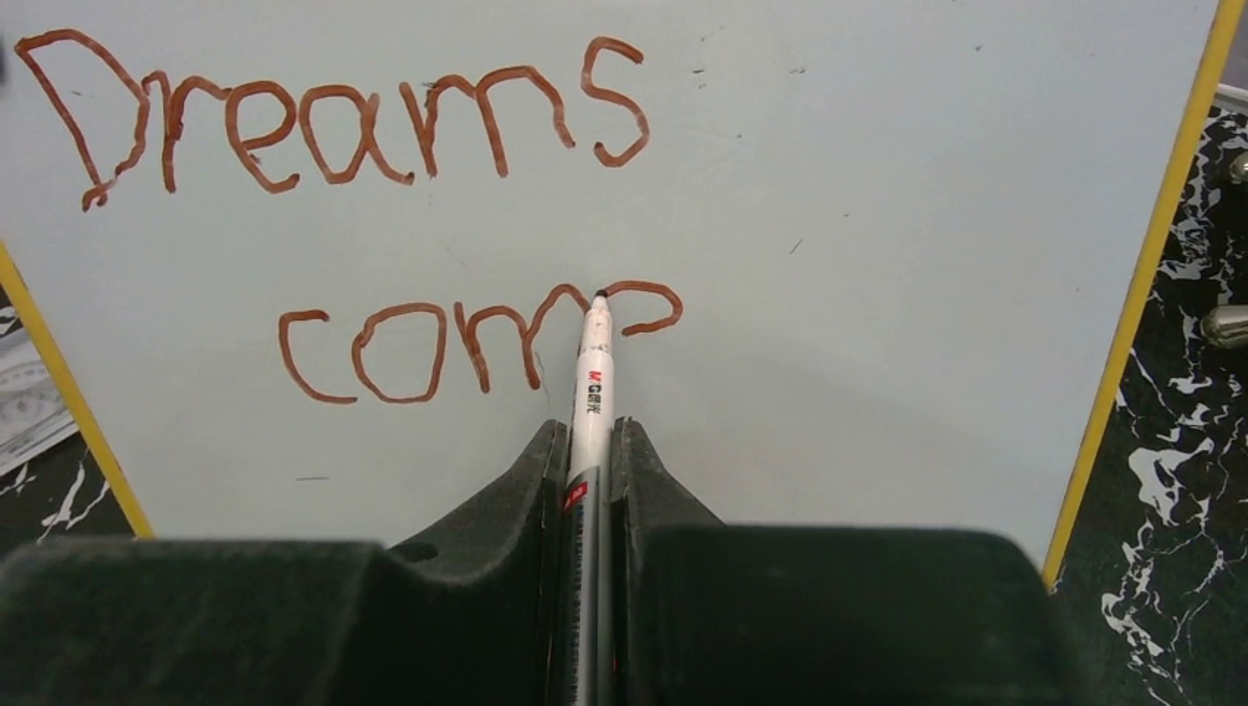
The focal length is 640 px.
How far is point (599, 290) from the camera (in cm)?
19.8
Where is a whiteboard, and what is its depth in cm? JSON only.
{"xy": [846, 180], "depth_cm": 18.2}
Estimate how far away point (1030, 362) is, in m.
0.21
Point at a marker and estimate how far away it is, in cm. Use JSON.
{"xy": [586, 493], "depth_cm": 12.3}
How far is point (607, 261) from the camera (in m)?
0.19
